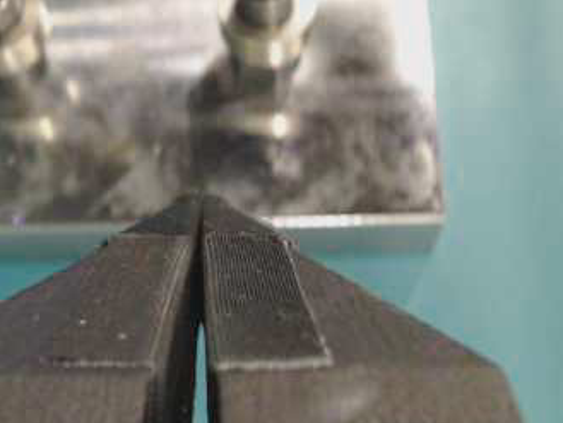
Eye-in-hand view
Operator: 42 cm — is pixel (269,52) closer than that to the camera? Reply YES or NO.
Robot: YES
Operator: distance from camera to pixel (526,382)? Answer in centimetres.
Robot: approx. 28.5 cm
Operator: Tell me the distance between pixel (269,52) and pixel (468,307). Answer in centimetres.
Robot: approx. 8.6 cm
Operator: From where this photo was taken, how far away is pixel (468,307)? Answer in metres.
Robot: approx. 0.292 m
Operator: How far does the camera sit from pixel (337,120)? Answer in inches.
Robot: approx. 11.3 in
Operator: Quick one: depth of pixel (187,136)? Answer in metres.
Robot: approx. 0.286 m
